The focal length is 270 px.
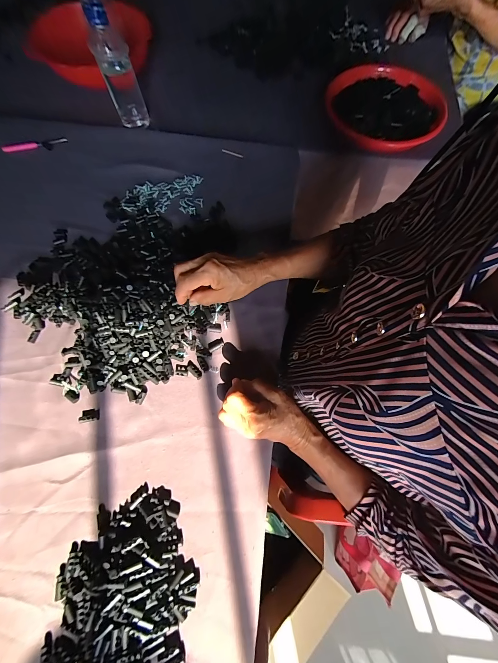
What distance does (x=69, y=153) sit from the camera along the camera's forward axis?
1.820 feet

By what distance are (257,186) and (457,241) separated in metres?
0.415

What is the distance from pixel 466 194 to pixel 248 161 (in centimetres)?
43.8

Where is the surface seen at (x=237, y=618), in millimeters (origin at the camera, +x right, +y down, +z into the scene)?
(-13, 338, 291)

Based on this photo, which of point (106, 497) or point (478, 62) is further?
point (478, 62)

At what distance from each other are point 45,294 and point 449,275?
52.9cm

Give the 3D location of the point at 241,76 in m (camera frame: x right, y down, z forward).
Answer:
(-0.014, -0.602, 0.675)

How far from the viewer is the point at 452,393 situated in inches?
6.29

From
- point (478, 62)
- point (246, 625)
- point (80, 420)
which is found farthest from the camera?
point (478, 62)

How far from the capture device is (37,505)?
1.105 feet

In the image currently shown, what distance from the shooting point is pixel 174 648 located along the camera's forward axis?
276 mm

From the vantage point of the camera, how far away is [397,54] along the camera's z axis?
75.7cm

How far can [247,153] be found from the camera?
557 millimetres

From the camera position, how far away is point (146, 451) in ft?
1.176

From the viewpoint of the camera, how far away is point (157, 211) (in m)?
0.510

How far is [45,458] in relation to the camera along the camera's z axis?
1.163 feet

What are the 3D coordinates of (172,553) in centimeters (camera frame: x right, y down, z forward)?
(-9.1, 26.8, 30.6)

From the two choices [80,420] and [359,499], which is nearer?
[359,499]

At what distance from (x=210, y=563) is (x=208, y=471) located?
4.05 inches

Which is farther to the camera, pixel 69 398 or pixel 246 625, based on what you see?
pixel 69 398

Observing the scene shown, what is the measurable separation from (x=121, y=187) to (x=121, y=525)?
0.564m

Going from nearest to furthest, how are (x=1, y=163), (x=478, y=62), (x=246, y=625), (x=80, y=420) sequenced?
(x=246, y=625) → (x=80, y=420) → (x=1, y=163) → (x=478, y=62)

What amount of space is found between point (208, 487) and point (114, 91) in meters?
0.778
